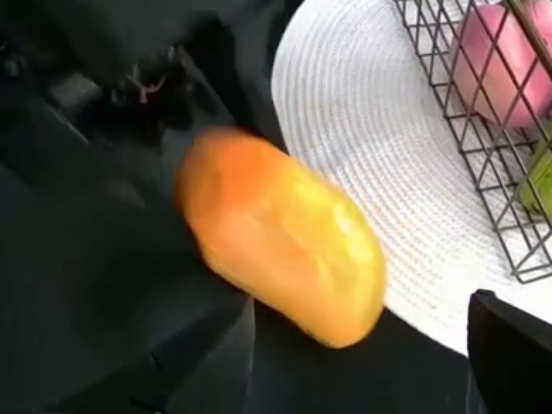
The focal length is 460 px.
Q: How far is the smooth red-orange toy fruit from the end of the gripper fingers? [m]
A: Looks like 0.099 metres.
